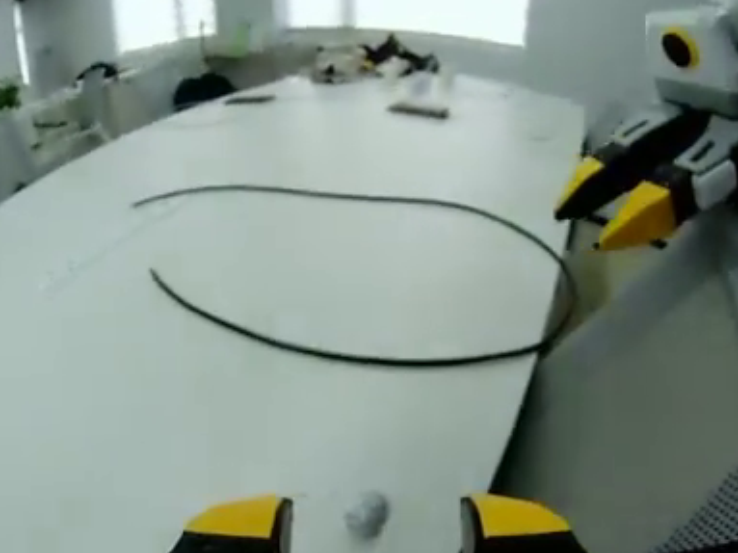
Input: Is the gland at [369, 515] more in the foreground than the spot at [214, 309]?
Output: yes
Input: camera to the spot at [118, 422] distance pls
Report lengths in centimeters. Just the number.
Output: 29.7
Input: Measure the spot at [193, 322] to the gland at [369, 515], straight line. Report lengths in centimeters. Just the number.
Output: 27.1
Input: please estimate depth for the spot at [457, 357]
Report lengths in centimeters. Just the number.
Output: 37.7
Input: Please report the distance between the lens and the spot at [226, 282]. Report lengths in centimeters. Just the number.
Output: 46.1
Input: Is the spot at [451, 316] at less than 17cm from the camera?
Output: no
